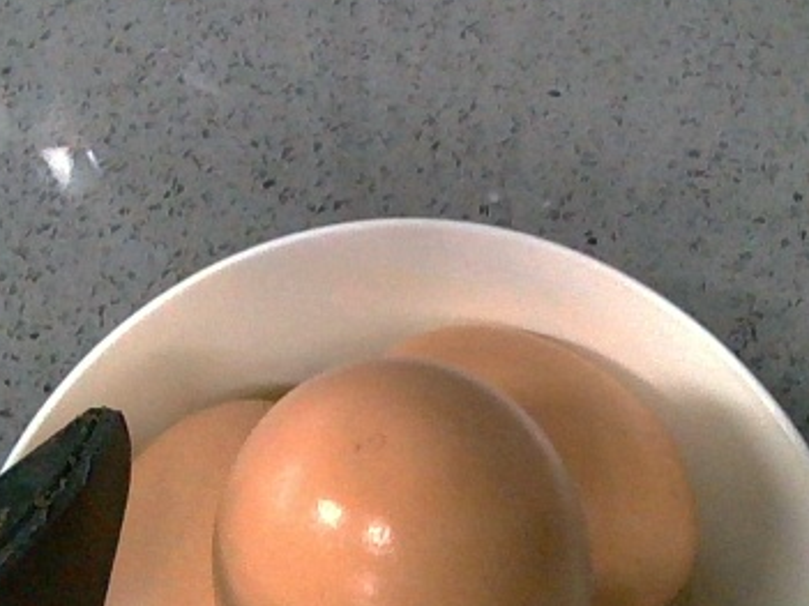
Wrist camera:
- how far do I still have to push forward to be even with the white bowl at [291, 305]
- Approx. 1.7 in.
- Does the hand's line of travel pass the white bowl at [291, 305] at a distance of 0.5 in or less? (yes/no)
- No.
